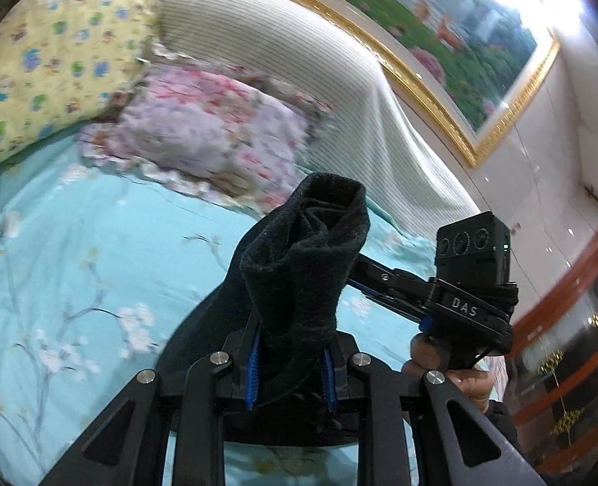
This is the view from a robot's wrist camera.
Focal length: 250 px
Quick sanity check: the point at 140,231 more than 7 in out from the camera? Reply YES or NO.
YES

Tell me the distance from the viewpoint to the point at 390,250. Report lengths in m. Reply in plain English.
The camera is separated from the point at 390,250 by 0.719 m.

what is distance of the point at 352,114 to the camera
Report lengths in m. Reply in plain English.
Relative to the camera, the point at 352,114 sits at a depth of 0.512 m.

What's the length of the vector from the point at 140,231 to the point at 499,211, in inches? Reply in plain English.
The direct distance between the point at 140,231 and the point at 499,211 works out to 66.3 in.

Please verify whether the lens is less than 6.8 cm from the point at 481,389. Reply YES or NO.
NO

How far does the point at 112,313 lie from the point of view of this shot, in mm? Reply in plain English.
The depth of the point at 112,313 is 200 mm.

